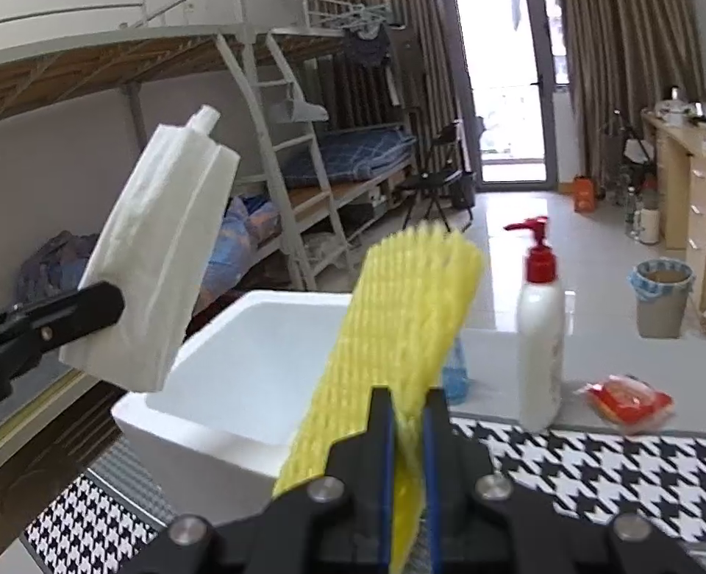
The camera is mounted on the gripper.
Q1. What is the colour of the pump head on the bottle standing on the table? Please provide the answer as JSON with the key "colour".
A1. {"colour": "red"}

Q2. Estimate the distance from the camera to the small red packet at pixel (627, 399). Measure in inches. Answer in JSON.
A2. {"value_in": 14.0}

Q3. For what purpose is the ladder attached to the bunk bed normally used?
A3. Climbing to the upper bunk.

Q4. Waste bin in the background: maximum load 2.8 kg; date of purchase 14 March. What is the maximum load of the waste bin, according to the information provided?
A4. The maximum load of the waste bin is 2.8 kg.

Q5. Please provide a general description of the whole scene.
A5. The photo shows a room with metal-framed bunk beds on the left, a desk on the right and a bright glass door at the far end. In the foreground, a gripper is near a yellow textured object, while another black gripper arm holds a soft white object beside an open white container. A pump bottle and a small packet rest on a table partly covered with black-and-white patterned cloth.

